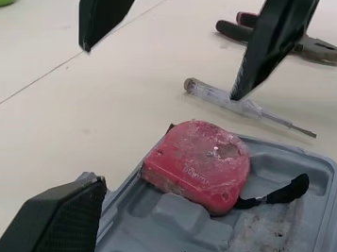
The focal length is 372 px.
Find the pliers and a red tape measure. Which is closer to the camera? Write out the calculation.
Pliers: at (327, 51), depth: about 36.3 cm
Red tape measure: at (195, 163), depth: about 23.3 cm
Depths: 23.3 < 36.3
Closer: red tape measure
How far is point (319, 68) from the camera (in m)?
0.36
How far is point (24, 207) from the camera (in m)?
0.07
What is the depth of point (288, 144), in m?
0.25
